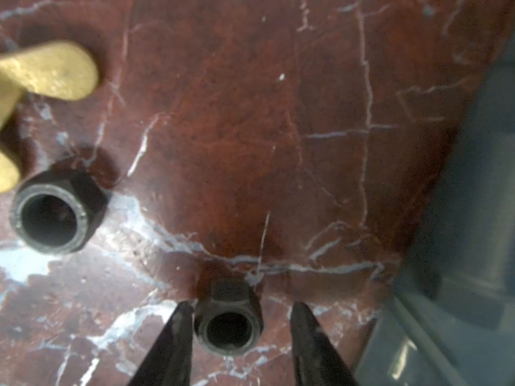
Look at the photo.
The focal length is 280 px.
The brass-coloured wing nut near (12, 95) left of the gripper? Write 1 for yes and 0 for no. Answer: 1
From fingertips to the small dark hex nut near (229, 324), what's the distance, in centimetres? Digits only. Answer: 0.6
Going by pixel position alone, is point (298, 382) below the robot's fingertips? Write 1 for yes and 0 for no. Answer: 1
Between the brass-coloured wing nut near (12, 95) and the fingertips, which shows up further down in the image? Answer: the fingertips
